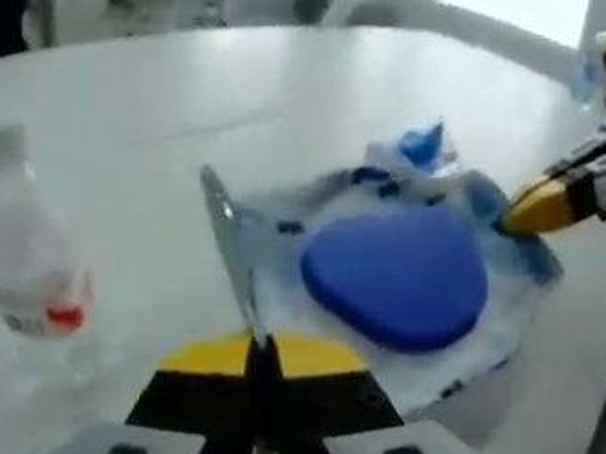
- the white table at column 207, row 96/the spot at column 235, row 129 farther from lens: The white table at column 207, row 96
- camera depth of the spot at column 19, row 224: 13.1 centimeters
- distance camera to the spot at column 425, row 346: 14.6 centimeters
- more remote of the spot at column 409, row 233 and the spot at column 561, row 328: The spot at column 561, row 328
- camera depth of the spot at column 484, row 0: 198.3 centimeters
- the spot at column 500, row 54 camera range: 206.3 centimeters
- the white table at column 207, row 96 / the spot at column 409, row 233 distance: 52.3 centimeters
